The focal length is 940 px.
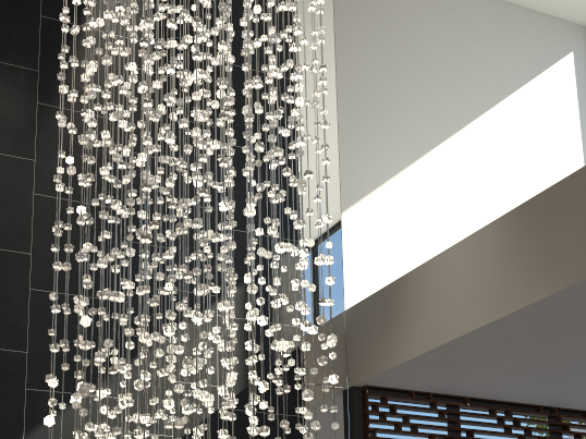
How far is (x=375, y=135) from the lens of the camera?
6586 millimetres

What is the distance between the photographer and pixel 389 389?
225 inches

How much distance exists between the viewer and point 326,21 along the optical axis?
6.76 metres

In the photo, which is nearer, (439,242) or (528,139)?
(439,242)

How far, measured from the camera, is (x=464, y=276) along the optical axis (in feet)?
16.2

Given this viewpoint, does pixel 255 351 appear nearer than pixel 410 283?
Yes

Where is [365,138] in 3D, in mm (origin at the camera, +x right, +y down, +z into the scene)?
(468, -502, 6534)

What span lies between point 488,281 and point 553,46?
3539mm

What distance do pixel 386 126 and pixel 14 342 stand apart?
302cm

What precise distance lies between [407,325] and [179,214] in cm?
163

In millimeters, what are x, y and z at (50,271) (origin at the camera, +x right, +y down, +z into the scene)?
(-1319, 275, 5102)

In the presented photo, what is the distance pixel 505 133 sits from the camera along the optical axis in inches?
283

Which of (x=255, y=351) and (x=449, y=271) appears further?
(x=449, y=271)

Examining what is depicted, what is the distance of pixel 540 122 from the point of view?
739 centimetres

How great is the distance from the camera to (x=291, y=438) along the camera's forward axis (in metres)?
5.39

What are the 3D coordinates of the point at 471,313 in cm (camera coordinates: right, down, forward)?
(89, 48, 481)

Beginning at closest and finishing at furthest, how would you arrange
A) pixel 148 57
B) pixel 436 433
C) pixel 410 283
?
pixel 148 57, pixel 410 283, pixel 436 433

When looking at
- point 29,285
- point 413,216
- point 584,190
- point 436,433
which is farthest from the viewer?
point 413,216

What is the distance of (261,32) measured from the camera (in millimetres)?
6458

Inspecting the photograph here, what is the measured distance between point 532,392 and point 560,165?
2059mm

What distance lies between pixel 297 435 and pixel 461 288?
130 centimetres

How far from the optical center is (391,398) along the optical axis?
18.7ft

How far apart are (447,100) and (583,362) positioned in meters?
2.38
